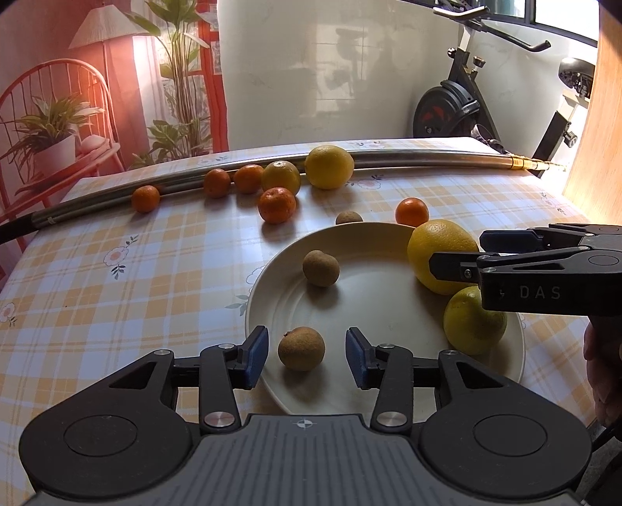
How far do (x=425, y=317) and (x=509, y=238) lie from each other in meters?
0.10

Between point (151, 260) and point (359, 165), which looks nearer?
point (151, 260)

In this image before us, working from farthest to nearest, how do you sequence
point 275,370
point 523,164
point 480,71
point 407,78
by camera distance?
1. point 407,78
2. point 480,71
3. point 523,164
4. point 275,370

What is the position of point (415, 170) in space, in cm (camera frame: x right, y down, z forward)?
(16.1, -12.7, 41.9)

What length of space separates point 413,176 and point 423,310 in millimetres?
257

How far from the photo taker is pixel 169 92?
828 millimetres

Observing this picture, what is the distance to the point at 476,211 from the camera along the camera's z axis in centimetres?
33.6

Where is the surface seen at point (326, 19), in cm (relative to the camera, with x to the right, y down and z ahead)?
(8.1, -112.7, 107.6)

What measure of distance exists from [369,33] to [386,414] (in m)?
1.62

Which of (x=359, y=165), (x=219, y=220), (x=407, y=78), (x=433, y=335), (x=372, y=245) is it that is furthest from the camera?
(x=407, y=78)

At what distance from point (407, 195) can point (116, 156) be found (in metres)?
0.88

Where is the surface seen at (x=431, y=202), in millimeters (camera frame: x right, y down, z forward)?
(154, -66, 348)

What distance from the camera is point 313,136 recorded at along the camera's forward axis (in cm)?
147.6

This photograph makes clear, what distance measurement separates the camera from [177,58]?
30.93 inches

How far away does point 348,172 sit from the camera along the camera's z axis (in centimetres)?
34.7

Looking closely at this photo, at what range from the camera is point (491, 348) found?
6.27 inches

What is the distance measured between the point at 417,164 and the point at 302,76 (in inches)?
44.34

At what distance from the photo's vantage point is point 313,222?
31.0cm

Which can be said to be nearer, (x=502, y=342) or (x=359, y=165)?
(x=502, y=342)

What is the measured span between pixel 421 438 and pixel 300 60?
4.936 feet

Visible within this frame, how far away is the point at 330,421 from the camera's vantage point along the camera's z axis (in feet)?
0.20

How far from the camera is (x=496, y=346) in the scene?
17.2 cm

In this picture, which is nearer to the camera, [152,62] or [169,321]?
[169,321]
